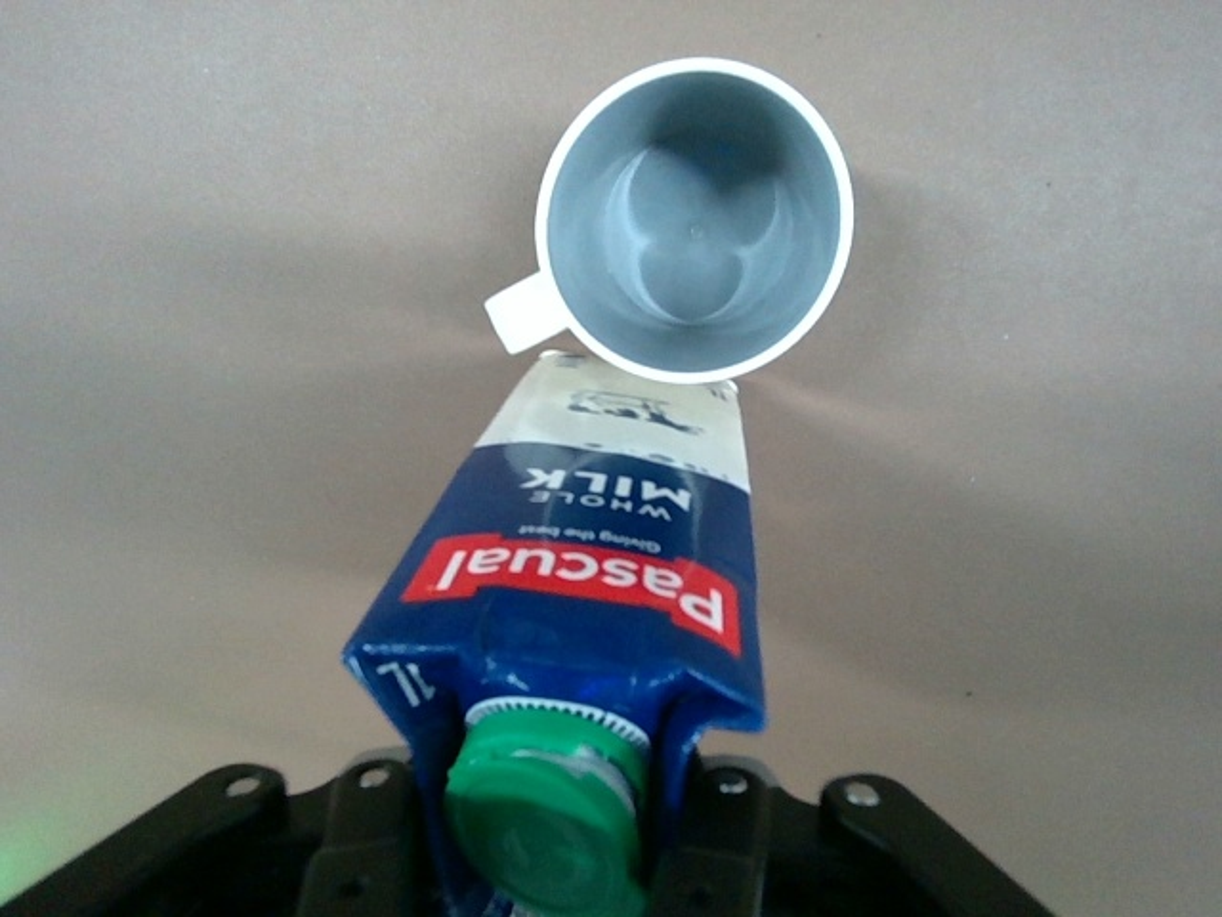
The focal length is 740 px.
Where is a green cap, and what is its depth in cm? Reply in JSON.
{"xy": [545, 788], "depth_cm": 10.5}
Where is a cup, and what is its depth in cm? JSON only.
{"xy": [694, 218], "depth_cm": 27.4}
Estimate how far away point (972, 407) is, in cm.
28.2
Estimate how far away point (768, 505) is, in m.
0.304
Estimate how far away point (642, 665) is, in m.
0.111
